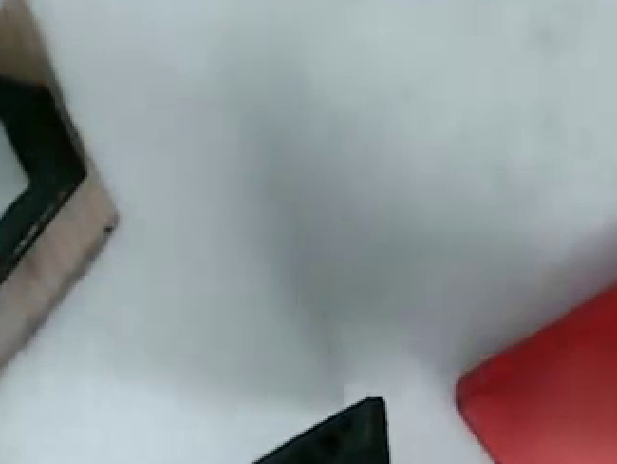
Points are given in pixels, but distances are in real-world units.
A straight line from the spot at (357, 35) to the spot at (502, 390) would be five centimetres long.
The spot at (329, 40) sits eleven centimetres from the camera.
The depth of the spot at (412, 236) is twelve centimetres.
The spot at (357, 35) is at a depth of eleven centimetres.
